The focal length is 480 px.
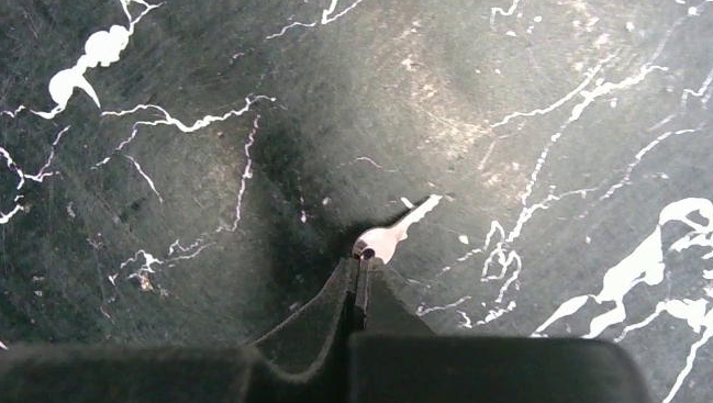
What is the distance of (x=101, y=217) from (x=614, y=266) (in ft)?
0.56

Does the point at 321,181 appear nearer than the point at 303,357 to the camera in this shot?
No

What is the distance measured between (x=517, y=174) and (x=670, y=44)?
0.207ft

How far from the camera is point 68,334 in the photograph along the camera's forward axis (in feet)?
0.52

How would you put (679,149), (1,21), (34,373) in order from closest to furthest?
(34,373)
(1,21)
(679,149)

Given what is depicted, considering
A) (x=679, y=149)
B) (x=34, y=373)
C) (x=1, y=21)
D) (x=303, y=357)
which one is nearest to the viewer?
(x=34, y=373)

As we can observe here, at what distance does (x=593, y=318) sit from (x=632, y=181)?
0.170 feet

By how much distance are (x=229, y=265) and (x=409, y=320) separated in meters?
0.08

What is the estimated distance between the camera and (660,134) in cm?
15.3

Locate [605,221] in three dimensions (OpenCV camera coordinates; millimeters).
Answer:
(86, 7, 159)

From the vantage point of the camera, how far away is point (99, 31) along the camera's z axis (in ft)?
0.45

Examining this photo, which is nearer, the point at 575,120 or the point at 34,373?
the point at 34,373

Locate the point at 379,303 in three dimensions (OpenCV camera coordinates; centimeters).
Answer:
(0.5, 2.2, 10.1)

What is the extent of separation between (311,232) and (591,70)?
10.2 cm

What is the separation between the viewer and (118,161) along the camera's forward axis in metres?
0.14

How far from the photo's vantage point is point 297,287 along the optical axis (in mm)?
158

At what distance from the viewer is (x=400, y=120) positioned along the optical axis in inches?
5.77

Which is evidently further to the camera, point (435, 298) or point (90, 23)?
point (435, 298)

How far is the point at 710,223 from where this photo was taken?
16.2 cm

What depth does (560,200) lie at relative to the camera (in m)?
0.16

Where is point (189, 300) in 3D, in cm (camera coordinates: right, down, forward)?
(-5.4, 3.2, 15.7)

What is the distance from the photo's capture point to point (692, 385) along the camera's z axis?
17.8cm

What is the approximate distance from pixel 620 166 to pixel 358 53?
94 millimetres
